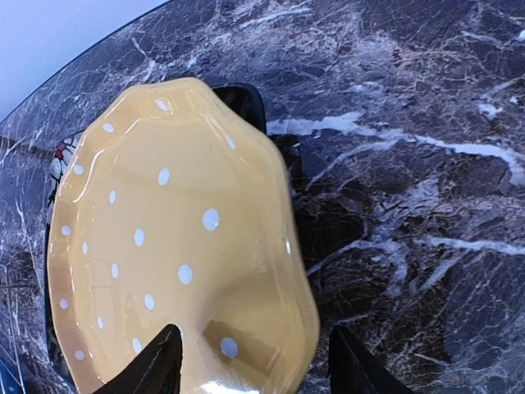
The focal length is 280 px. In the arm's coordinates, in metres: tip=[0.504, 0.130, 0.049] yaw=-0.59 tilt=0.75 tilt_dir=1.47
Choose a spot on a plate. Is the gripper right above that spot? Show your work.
Plate: pixel (172, 231)
Where the gripper would land: (260, 337)
Gap right in the picture ~ -0.045 m
Gap up in the picture ~ 0.042 m
Picture right, in the arm's axes = (cos(yaw), sin(yaw)) = (cos(-0.59), sin(-0.59)) = (0.831, -0.556)
Picture up, in the arm's axes = (-sin(yaw), cos(yaw)) = (0.556, 0.831)
Move = gap right * picture right + gap up * picture up = -0.045 * (0.831, -0.556) + 0.042 * (0.556, 0.831) = (-0.014, 0.060) m
Target = tip + move = (0.504, 0.130) + (-0.014, 0.060) = (0.490, 0.190) m
Length of the move = sqrt((-0.014)**2 + 0.060**2) = 0.062 m
Lined up (within 0.02 m)? 0.062 >= 0.02, so no
